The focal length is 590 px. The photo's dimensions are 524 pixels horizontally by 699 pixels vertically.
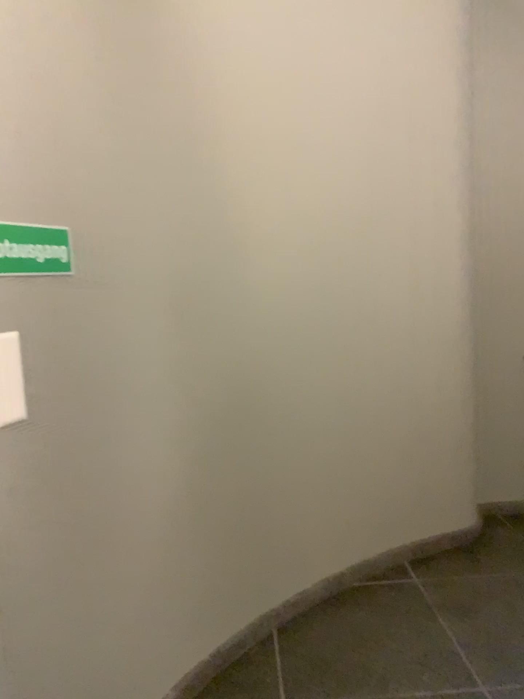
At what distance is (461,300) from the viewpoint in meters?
3.04

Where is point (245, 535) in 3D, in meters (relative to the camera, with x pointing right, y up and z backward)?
(-0.06, -0.75, -2.29)

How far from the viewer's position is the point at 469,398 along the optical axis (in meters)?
3.06

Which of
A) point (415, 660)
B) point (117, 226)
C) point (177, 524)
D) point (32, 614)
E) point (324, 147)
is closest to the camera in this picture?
point (32, 614)

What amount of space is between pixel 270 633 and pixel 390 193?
6.37 feet

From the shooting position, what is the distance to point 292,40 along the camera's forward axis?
229cm

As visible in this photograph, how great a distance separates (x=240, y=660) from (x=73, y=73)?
203cm

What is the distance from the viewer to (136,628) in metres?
1.79

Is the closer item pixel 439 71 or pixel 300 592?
pixel 300 592

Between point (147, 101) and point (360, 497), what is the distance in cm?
192

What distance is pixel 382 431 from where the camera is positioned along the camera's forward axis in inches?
110

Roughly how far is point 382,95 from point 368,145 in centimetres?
23

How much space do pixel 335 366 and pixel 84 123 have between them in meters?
1.47

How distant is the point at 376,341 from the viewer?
2.73m

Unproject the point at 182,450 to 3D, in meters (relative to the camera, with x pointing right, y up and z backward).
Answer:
(-0.26, -0.37, -1.98)

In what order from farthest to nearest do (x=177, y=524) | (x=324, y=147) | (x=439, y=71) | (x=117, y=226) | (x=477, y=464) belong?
(x=477, y=464), (x=439, y=71), (x=324, y=147), (x=177, y=524), (x=117, y=226)

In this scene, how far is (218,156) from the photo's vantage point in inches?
81.7

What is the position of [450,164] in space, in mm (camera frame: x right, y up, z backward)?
(921, 865, -2854)

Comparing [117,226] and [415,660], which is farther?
[415,660]

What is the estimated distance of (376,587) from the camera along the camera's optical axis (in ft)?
8.59

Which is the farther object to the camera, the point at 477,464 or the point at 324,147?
the point at 477,464

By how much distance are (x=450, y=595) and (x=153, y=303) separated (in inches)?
72.0

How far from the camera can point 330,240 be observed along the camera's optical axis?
2.53m
